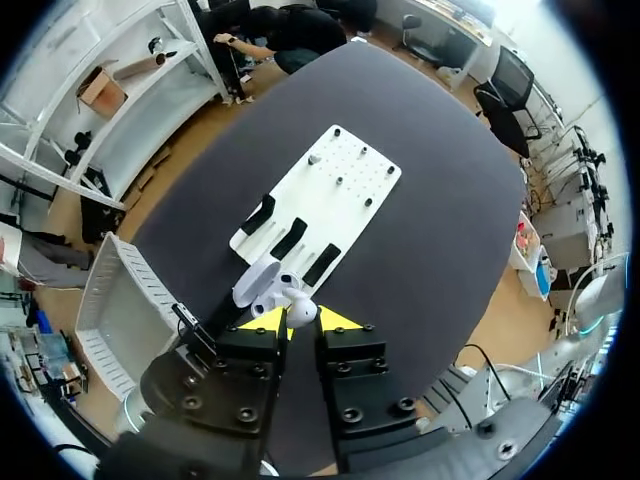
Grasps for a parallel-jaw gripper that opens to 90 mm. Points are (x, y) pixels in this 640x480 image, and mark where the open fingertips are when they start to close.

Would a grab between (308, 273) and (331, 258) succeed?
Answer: No

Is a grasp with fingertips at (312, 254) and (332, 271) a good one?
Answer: Yes

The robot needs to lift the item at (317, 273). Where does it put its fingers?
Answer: [[309, 257], [331, 274]]

